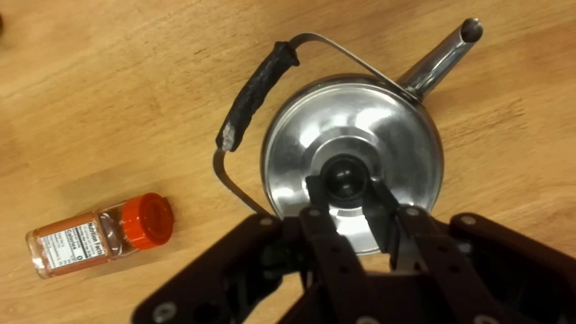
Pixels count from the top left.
In this image, the depth of the round silver lid at (400, 149) is roughly 170mm.
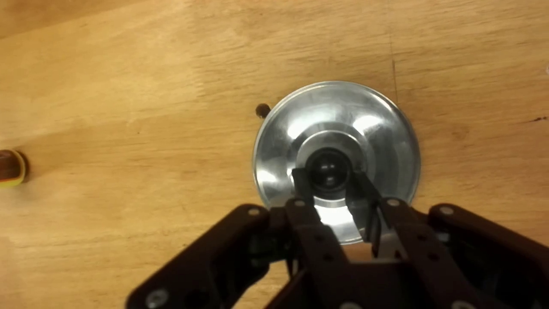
In this image, the depth of the surface at (414, 242) is roughly 97mm.
